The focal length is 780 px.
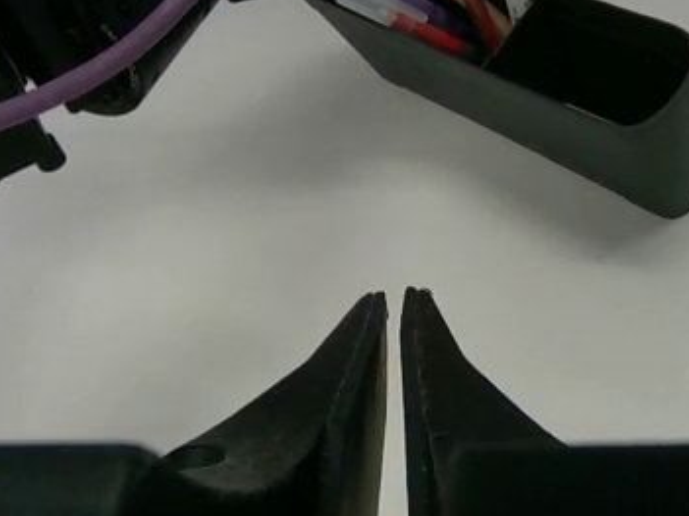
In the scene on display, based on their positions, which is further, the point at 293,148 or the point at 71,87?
the point at 293,148

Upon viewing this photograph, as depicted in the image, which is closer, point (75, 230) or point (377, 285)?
point (377, 285)

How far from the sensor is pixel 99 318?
0.550 m

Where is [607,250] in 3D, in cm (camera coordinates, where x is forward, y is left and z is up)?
(37.8, -13.2, 0.4)

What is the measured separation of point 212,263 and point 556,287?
0.230 m

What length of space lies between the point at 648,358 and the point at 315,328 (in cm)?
18.8

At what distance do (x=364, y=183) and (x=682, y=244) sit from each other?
0.634 ft

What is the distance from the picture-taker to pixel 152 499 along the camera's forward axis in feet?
0.117

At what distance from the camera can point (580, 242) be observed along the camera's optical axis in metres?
0.387

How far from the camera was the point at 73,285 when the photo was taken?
1.890ft

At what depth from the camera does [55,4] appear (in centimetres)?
24.7

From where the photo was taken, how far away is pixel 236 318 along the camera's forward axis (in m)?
0.486

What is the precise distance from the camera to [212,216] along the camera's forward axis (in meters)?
0.531

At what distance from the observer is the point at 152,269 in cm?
54.1

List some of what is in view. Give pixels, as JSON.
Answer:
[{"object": "black tray", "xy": [638, 118]}]

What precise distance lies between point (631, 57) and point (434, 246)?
0.497ft

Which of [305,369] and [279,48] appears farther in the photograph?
[279,48]

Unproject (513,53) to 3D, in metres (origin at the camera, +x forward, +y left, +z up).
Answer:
(0.346, -0.078, 0.094)
